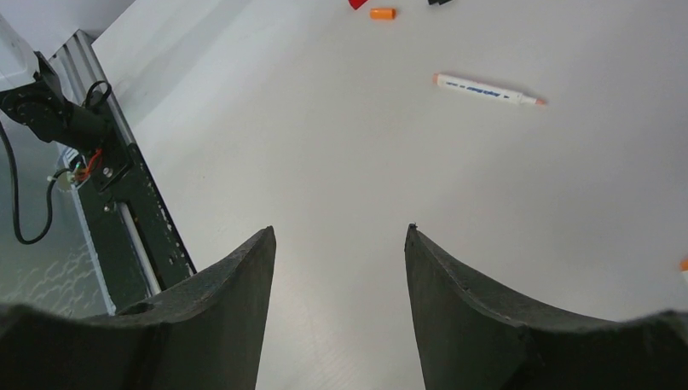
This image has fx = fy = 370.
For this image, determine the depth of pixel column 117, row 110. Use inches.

23.4 in

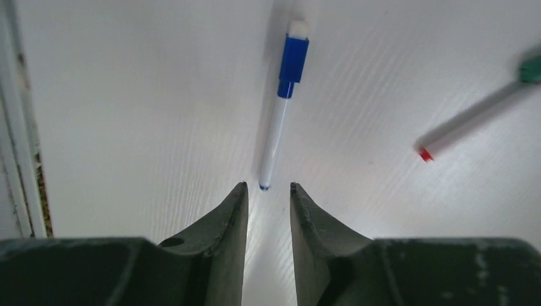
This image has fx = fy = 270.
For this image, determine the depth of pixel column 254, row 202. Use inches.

8.5 in

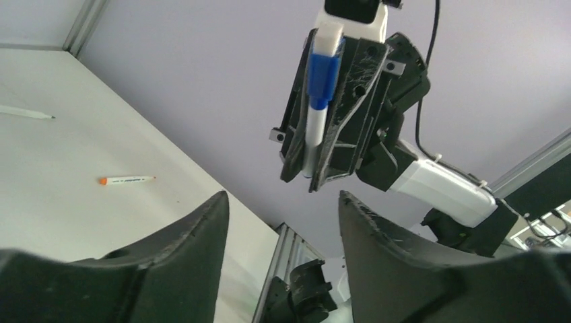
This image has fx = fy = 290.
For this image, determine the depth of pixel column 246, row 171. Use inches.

31.6 in

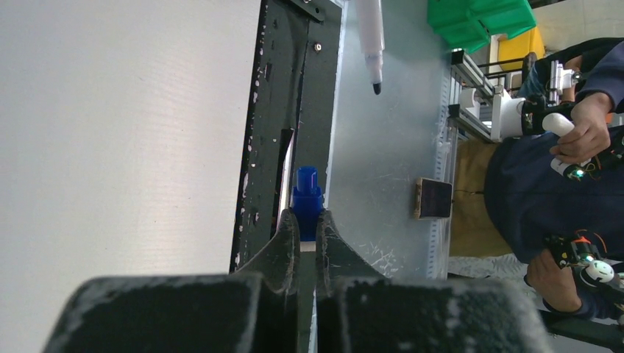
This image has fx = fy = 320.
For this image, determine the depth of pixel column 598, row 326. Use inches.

30.0 in

